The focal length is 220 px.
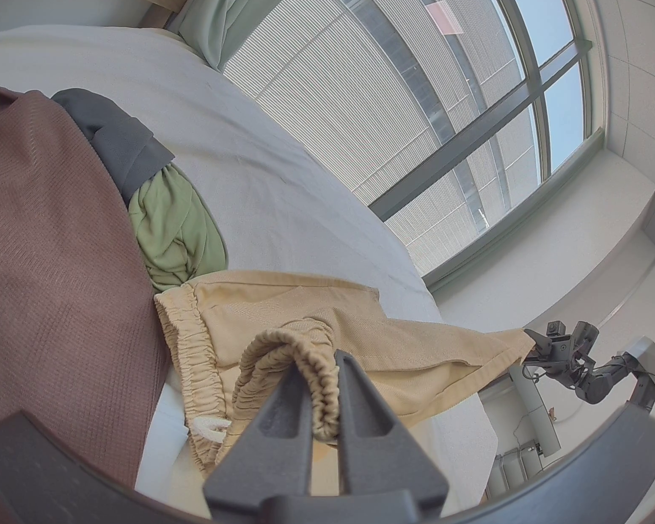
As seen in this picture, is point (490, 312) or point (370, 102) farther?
point (490, 312)

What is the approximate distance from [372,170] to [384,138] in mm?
216

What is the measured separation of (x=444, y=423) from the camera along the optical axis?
430 millimetres

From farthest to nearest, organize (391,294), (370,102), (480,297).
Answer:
(480,297), (370,102), (391,294)

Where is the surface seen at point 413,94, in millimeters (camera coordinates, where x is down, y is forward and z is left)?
(-957, 1005, -513)

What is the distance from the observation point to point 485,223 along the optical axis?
1704 millimetres

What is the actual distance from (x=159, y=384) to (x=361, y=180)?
4.668 ft

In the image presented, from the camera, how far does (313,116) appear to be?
995 mm

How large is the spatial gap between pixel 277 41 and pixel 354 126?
59.7 cm

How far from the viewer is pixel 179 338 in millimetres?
130

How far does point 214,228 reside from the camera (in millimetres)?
215

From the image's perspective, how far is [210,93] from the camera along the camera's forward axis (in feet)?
1.44

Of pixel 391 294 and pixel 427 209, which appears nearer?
pixel 391 294

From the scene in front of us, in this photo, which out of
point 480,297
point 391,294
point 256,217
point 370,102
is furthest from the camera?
point 480,297

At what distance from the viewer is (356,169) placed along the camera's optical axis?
4.234ft

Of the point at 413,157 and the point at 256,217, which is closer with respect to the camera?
the point at 256,217

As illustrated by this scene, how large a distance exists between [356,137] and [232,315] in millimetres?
1238

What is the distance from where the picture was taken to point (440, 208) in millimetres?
1540

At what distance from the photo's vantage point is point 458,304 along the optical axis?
184.5 centimetres

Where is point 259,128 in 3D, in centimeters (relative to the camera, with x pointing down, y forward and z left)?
(-40.9, 58.2, 21.0)

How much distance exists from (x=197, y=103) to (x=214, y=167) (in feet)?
0.72

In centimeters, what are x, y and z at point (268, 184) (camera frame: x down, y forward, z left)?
(-15.9, 42.5, 12.2)

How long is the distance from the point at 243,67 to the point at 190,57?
0.33 m
